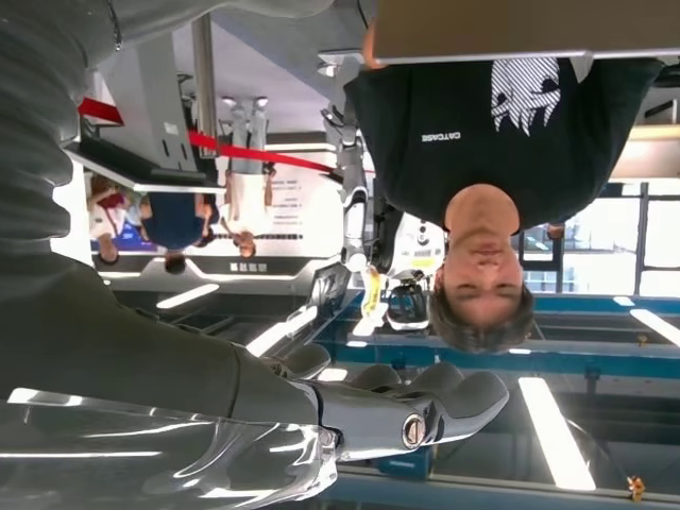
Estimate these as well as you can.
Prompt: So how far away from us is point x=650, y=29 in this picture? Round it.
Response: Point x=650, y=29 lies at roughly 10 in from the camera.

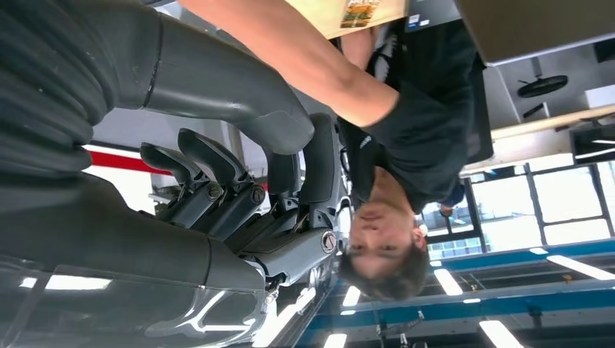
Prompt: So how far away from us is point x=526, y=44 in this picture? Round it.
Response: Point x=526, y=44 lies at roughly 11 in from the camera.

